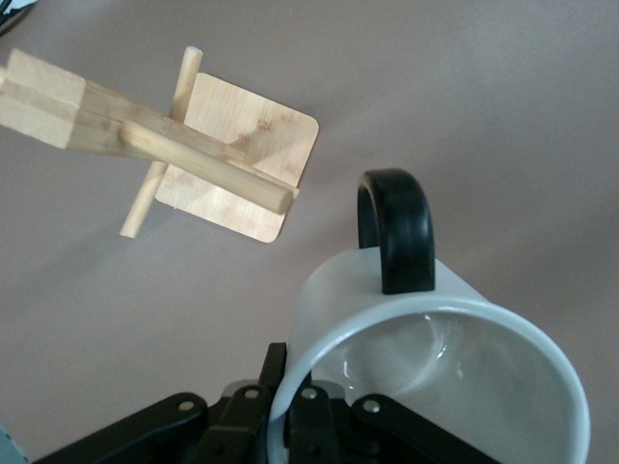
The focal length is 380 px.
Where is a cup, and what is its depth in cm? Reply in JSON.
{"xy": [381, 292], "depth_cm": 12.2}
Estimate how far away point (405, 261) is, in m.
0.114
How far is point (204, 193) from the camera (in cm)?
45.4
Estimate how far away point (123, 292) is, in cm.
48.3
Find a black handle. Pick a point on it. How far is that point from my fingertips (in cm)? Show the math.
Where the fingertips would meet: at (289, 377), depth: about 16.4 cm
Black handle: at (394, 217), depth: about 11.6 cm
Ahead = object depth - fingertip depth = 11.6 - 16.4 = -4.8 cm
Right of the fingertips: about 3.6 cm
Down from the fingertips: about -6.8 cm
Distance = sqrt(ahead^2 + right^2 + down^2) = sqrt((-4.8)^2 + 3.6^2 + (-6.8)^2) = 9.1 cm
